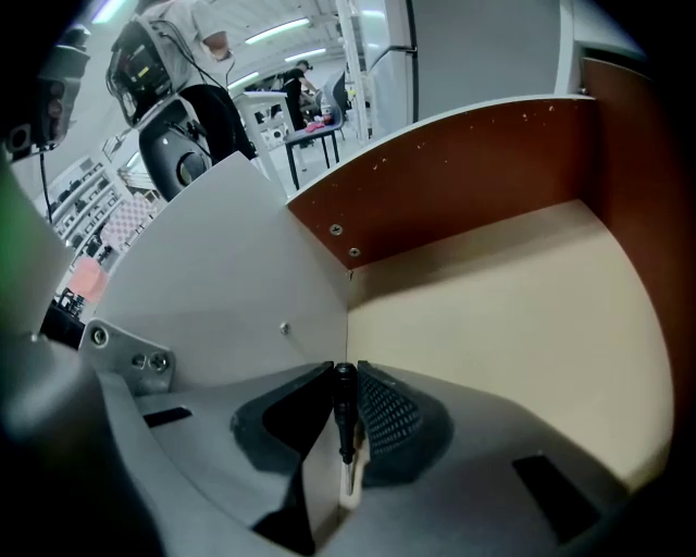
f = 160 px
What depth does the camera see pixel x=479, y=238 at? 12 centimeters
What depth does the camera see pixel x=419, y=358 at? 11 centimeters
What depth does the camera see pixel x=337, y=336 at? 14 centimeters
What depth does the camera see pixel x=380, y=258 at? 17 centimeters
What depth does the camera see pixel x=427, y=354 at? 10 centimeters
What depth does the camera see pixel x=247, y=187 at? 10 centimeters
